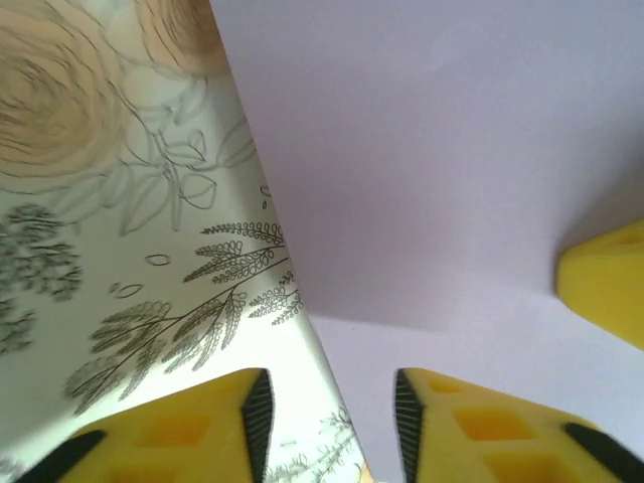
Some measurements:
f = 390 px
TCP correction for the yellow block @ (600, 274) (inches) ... 2.3 right, 1.1 up
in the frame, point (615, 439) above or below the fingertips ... below
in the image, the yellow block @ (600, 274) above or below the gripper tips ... above
